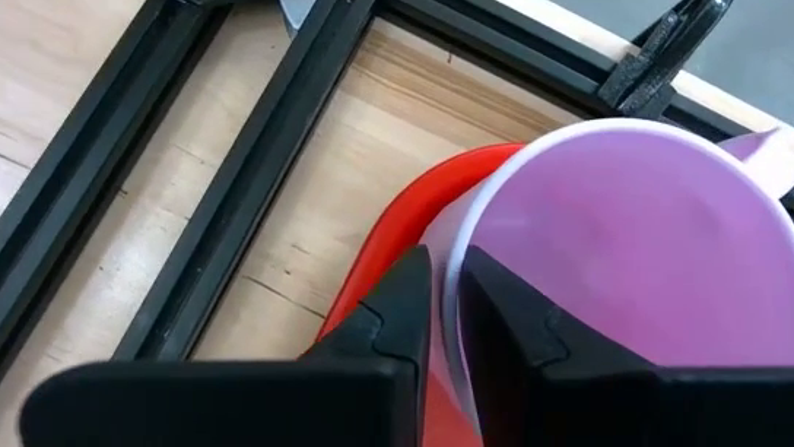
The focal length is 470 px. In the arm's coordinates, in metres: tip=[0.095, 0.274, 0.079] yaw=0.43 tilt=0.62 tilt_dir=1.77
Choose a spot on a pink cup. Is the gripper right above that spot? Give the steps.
Pink cup: at (628, 212)
Where the gripper would land: (398, 287)
Error right in the picture ≈ 0.058 m
Error up in the picture ≈ 0.019 m
Picture right, in the arm's axes = (cos(yaw), sin(yaw)) = (cos(0.43), sin(0.43)) = (0.909, 0.417)
Picture up, in the arm's axes = (-sin(yaw), cos(yaw)) = (-0.417, 0.909)
Move = error right × picture right + error up × picture up = 0.058 × (0.909, 0.417) + 0.019 × (-0.417, 0.909) = (0.045, 0.041) m
New position = tip + move = (0.095, 0.274) + (0.045, 0.041) = (0.140, 0.315) m
Distance to move = √(0.045² + 0.041²) = 0.061 m
Lined up (within 0.02 m)? 0.061 ≥ 0.02, so no
